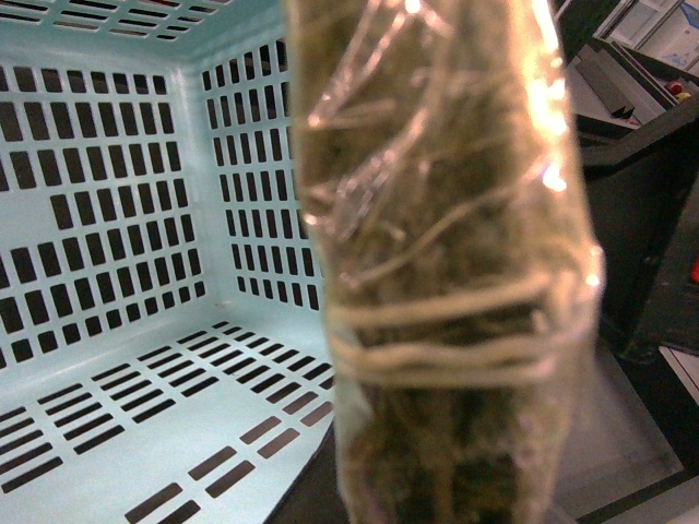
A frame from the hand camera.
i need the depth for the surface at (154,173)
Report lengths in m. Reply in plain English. From where the picture was taken, the surface at (154,173) is about 0.301 meters away.
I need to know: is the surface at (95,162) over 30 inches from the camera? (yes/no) No.
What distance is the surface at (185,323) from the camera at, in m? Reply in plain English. The depth of the surface at (185,323) is 0.344 meters.
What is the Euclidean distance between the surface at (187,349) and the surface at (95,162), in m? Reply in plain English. Taking depth into account, the surface at (187,349) and the surface at (95,162) are 0.141 meters apart.
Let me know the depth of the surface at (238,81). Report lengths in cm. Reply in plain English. From the viewpoint of this photo, the surface at (238,81) is 29.2 centimeters away.
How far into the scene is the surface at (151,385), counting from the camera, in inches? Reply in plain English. From the viewpoint of this photo, the surface at (151,385) is 10.8 inches away.
